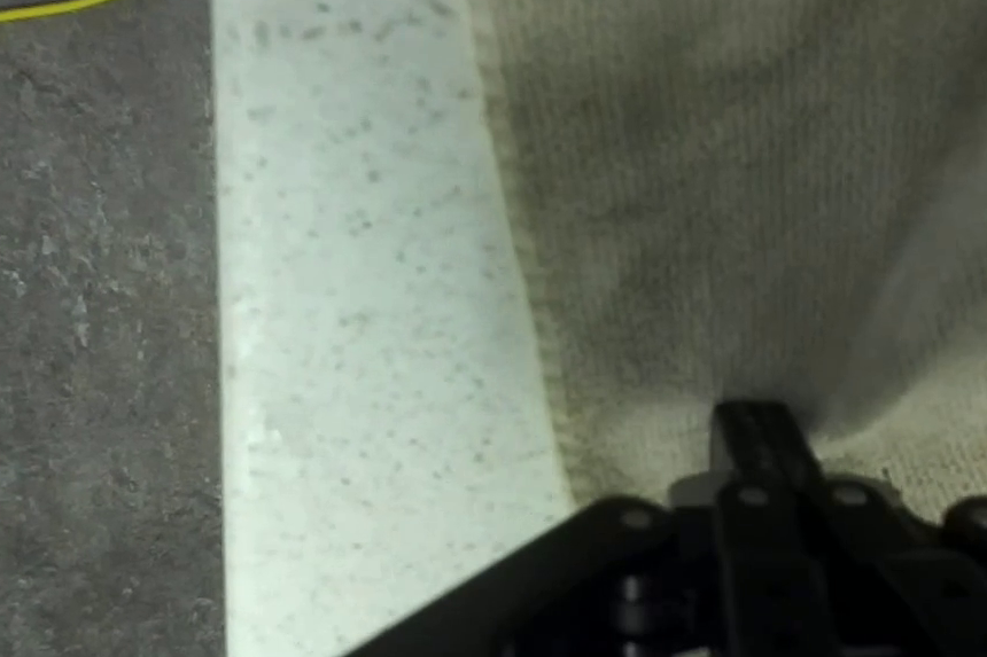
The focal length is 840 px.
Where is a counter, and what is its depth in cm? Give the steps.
Pixel: (372, 280)
Edges: (223, 350), (532, 343)
Apparent size = √((532 − 223)² + (350 − 343)²) = 309 px
Actual size ≈ 5.1 cm
Depth = focal length × actual size / apparent size = 840 × 5.1 / 309 = 13.9 cm
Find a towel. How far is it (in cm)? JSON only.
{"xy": [681, 189], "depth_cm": 14.1}
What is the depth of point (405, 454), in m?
0.157
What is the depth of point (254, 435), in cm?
14.9
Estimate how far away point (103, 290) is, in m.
1.059
